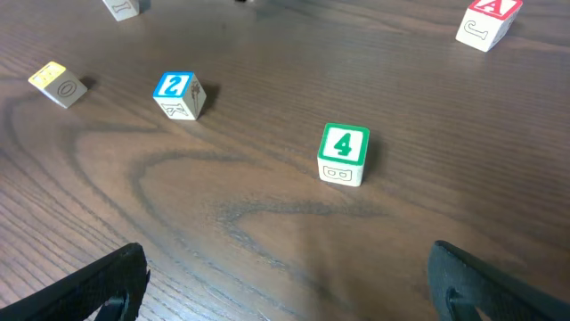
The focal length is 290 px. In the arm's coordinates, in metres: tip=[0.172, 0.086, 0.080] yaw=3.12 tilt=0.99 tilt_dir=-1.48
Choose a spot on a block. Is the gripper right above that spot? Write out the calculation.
Block: pixel (341, 157)
Going straight down, the gripper lands at: (309, 298)
Gap right in the image ≈ 0.026 m
Gap up in the image ≈ 0.078 m
Image right, in the arm's axes = (cos(yaw), sin(yaw)) = (cos(3.12), sin(3.12)) = (-1.000, 0.022)
Image up, in the arm's axes = (-sin(yaw), cos(yaw)) = (-0.022, -1.000)
Move = gap right × image right + gap up × image up = 0.026 × (-1.000, 0.022) + 0.078 × (-0.022, -1.000) = (-0.028, -0.077) m
New position = tip + move = (0.172, 0.086) + (-0.028, -0.077) = (0.144, 0.009) m
Length of the move = √((-0.028)² + (-0.077)²) = 0.082 m
Lined up (within 0.02 m)? 0.082 ≥ 0.02, so no
